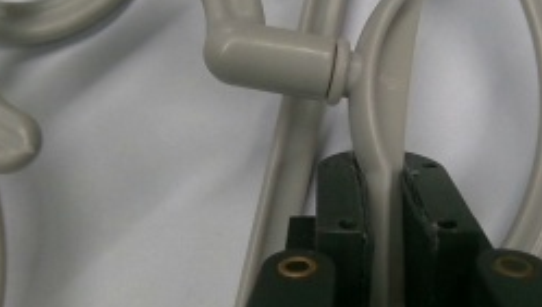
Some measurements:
Q1. Is it pixel (x=268, y=277) or the hook at pixel (x=29, y=3) that's farther from the camera?
A1. The hook at pixel (x=29, y=3)

Q2. Depth check: is pixel (x=475, y=249) in front of pixel (x=233, y=90) from the camera's point of view?
A2. Yes

Q3. how far away is pixel (x=521, y=72) from the hook at pixel (x=29, y=3)
A3. 132 millimetres

Q4. Work out whether pixel (x=469, y=216) or pixel (x=521, y=72) is the more distant one.
A4. Pixel (x=521, y=72)

Q5. How far back from the lens is pixel (x=479, y=249)?
A5. 70 millimetres

Q6. Pixel (x=42, y=42) — depth?
A6. 133 millimetres

